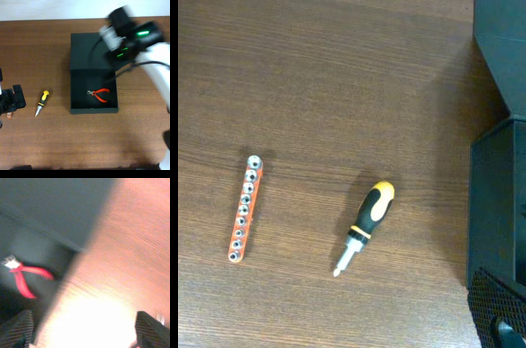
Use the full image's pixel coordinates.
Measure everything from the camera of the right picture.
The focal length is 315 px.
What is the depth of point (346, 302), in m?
0.350
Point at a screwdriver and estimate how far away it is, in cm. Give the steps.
Pixel: (364, 227)
Opposite edges: (343, 270), (387, 181)
Size in pixels = sqrt((387 - 343)^2 + (270 - 181)^2) = 99 px
Real size: about 11.1 cm
Depth = focal length * real size / size in pixels = 315 * 11.1 / 99 = 35.3 cm
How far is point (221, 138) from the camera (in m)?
0.386
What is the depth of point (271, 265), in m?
0.354
